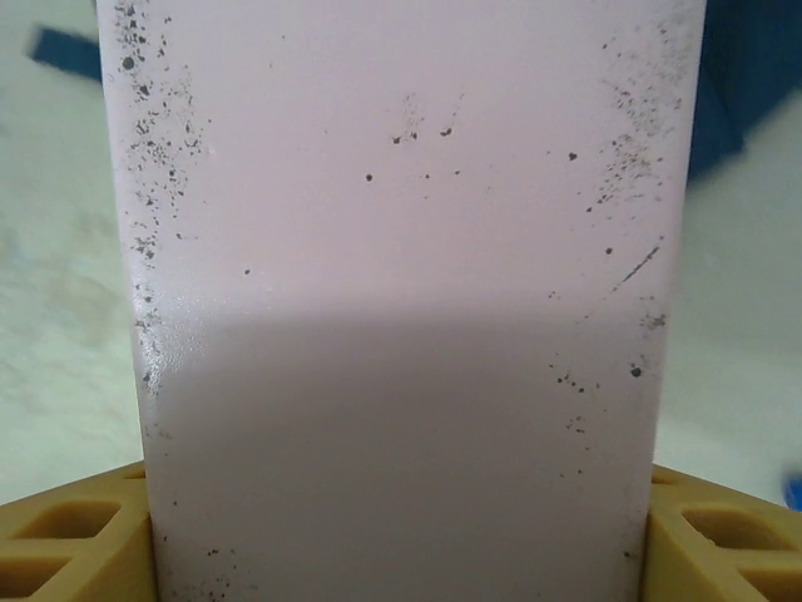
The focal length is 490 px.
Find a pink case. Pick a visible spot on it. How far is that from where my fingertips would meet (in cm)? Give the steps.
Where the fingertips would meet: at (408, 485), depth ≈ 9.4 cm
Pink case: at (401, 251), depth ≈ 6.0 cm
Forward = object depth − fingertip depth = 6.0 − 9.4 = -3.4 cm
Right of the fingertips ≈ -0.1 cm
Down from the fingertips ≈ -4.2 cm
Distance = √(forward² + right² + down²) = √((-3.4)² + (-0.1)² + (-4.2)²) = 5.4 cm
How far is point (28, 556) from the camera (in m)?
0.058
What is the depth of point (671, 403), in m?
0.185
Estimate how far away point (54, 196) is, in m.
0.314
